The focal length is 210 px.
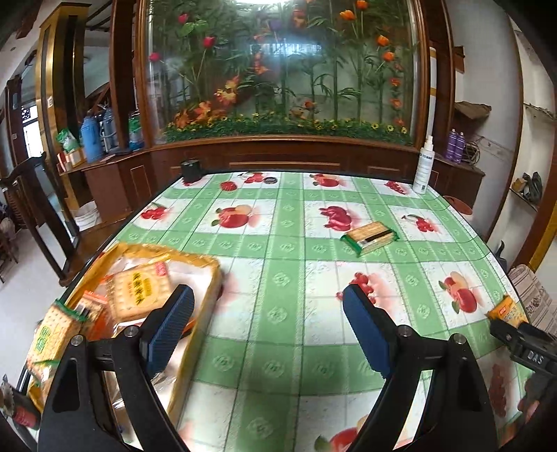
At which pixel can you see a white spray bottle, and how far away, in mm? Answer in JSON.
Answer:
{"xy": [423, 167], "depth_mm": 461}

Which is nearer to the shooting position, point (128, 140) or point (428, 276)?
point (428, 276)

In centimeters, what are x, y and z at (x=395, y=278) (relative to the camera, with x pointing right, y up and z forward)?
(18.9, -7.5, 27.1)

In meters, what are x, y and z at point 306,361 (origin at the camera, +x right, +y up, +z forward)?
(0.040, -0.137, 0.188)

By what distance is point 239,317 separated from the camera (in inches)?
9.33

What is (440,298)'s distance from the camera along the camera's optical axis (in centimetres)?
22.5

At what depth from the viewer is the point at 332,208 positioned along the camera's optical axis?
1.424 feet

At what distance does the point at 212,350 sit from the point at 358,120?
4.480ft

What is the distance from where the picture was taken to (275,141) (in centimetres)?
115.8

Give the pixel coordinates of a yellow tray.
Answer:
(204,289)

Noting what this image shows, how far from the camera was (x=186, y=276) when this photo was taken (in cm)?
28.5

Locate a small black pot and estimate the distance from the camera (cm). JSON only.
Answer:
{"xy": [190, 170], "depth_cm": 56.6}

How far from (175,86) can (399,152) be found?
1473 millimetres

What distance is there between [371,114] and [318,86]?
379 mm

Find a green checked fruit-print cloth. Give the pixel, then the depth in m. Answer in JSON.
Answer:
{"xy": [279, 243], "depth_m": 0.347}

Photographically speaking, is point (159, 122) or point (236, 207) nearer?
point (236, 207)

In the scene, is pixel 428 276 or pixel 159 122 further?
pixel 159 122

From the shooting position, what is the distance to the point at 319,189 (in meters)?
0.51

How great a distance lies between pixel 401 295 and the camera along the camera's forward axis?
244mm

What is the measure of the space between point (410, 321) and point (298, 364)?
15.3cm

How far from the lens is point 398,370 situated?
0.159ft

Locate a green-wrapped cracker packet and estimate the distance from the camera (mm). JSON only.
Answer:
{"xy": [370, 235], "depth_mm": 326}
